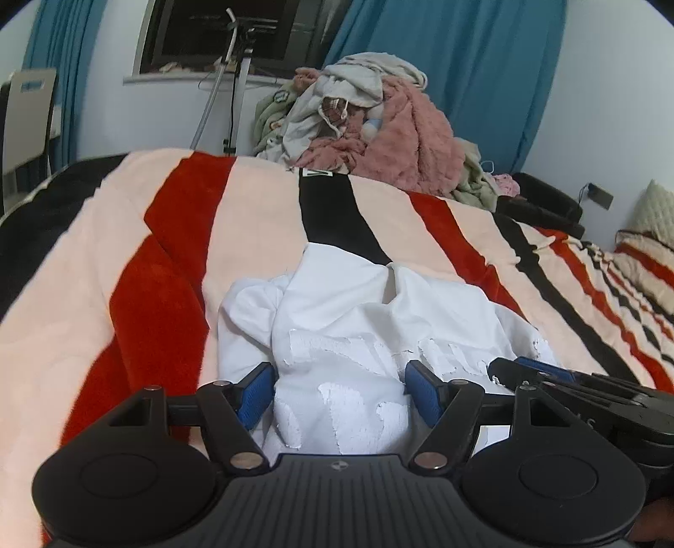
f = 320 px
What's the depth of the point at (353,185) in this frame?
It's 528 mm away.
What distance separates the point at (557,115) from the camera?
1400 mm or so.
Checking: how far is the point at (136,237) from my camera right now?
249 mm.
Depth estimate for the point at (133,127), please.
1163 mm.
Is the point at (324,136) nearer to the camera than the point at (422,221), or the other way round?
The point at (422,221), it seems.
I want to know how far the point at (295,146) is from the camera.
The camera is 1056 mm from the point at (295,146).
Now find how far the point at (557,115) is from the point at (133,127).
Estimated: 2486 mm.
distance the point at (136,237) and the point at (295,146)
Roughly 945 mm in a straight line.
